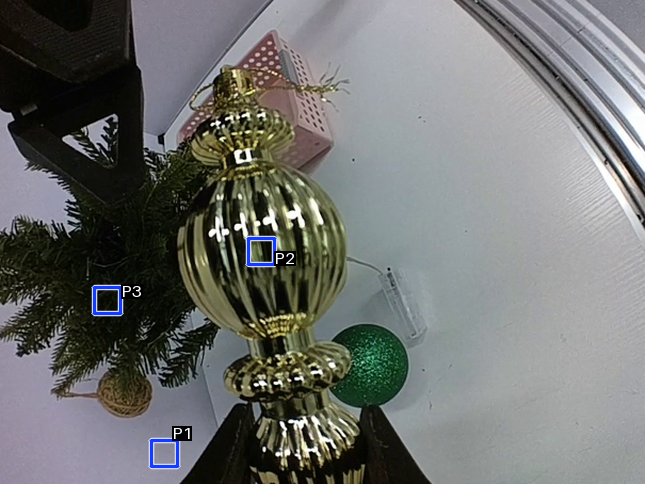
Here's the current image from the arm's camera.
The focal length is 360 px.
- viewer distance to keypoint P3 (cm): 21.6
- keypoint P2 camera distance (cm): 6.7
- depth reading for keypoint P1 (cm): 52.7
